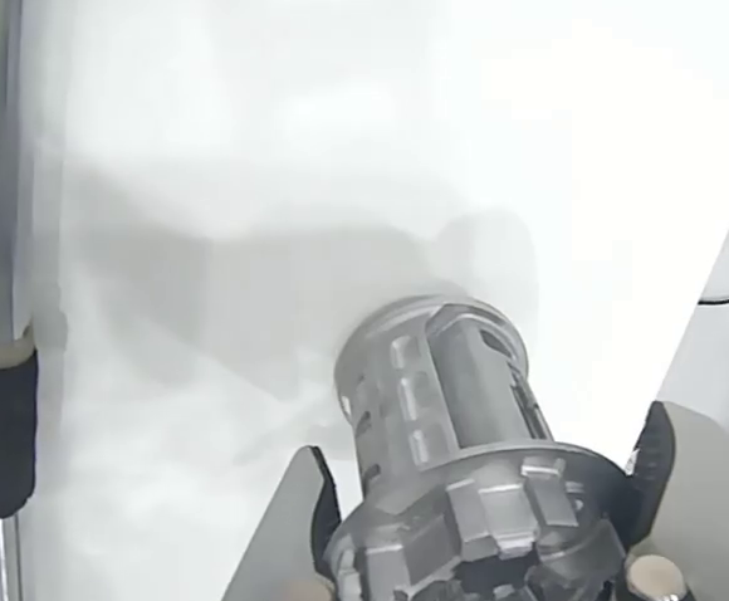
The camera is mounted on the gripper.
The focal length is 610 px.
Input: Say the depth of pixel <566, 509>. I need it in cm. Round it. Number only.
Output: 9
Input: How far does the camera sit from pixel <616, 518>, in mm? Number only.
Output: 91
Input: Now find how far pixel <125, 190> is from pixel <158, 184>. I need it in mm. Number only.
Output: 5
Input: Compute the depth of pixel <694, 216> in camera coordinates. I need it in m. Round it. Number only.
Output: 0.15
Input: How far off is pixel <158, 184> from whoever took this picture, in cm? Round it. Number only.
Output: 11
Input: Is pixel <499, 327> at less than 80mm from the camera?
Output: no
